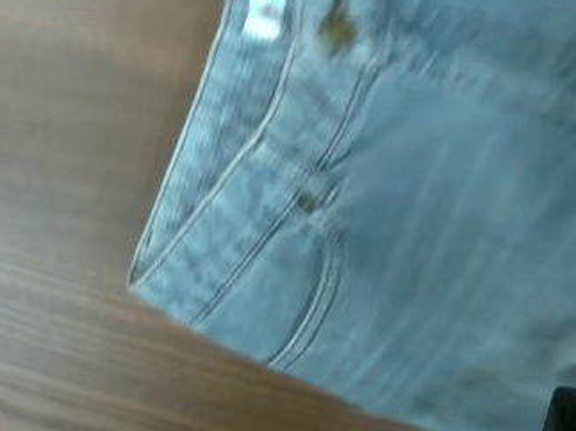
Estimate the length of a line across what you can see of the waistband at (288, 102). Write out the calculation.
Real span ≈ 7.6 cm
Edge pixels: (204, 78), (344, 119)
Apparent span = √((344 - 204)² + (119 - 78)²) = 146 px
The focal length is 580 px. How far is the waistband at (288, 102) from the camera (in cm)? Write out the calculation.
Distance from the camera = focal length × real span / apparent span = 580 × 7.6 / 146 = 30.2 cm
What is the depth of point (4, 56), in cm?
29.3
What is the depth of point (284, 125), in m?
0.308
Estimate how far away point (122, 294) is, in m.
0.342
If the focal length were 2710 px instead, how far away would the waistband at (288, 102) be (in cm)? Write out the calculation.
Distance from the camera = focal length × real span / apparent span = 2710 × 7.6 / 146 = 141.1 cm
